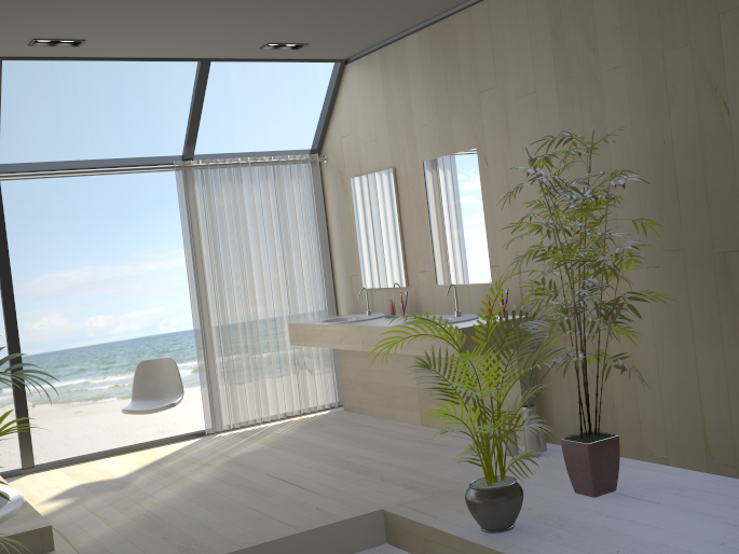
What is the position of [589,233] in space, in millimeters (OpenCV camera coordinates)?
(1025, -204, 4385)

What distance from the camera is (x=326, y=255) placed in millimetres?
7849

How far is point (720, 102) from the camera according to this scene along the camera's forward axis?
429 centimetres

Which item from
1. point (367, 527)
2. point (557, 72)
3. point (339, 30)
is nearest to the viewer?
point (367, 527)

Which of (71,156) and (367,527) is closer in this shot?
(367,527)

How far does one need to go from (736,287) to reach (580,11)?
1.73 m

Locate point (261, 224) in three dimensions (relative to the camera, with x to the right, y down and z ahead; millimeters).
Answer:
(-843, -413, 7587)

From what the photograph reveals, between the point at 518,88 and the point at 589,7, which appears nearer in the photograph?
the point at 589,7

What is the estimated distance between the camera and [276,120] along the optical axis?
700 inches

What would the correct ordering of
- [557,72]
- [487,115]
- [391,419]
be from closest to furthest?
[557,72]
[487,115]
[391,419]

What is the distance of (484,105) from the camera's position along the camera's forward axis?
5880mm

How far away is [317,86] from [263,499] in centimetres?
1350

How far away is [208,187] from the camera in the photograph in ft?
24.3

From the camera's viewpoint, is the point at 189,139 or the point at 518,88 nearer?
the point at 518,88

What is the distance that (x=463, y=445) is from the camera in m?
5.95

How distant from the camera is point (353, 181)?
7.45 meters

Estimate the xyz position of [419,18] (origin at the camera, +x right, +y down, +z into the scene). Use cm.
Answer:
(33, -170, 624)

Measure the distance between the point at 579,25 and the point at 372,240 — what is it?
2.72m

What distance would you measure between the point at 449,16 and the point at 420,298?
77.7 inches

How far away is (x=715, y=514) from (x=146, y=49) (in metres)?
4.53

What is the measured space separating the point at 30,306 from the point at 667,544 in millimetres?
14683

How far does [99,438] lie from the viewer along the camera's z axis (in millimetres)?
17047

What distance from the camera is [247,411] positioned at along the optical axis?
7.47 m
